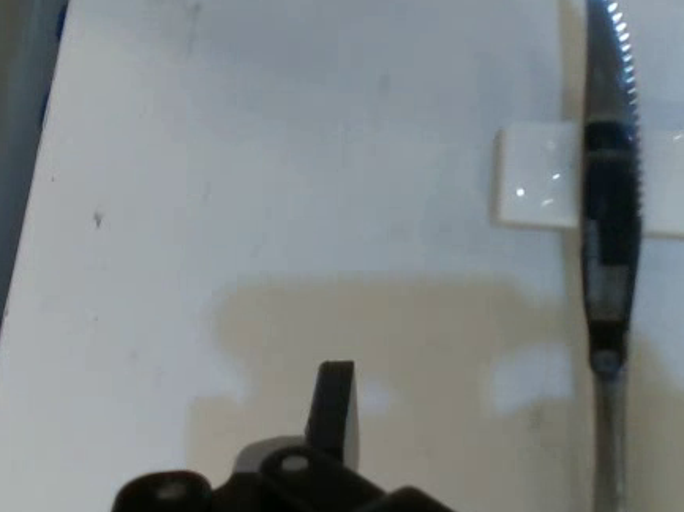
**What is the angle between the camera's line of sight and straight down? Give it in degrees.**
14

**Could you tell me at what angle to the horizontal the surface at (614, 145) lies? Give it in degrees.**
14

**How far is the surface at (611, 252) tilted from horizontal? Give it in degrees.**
10

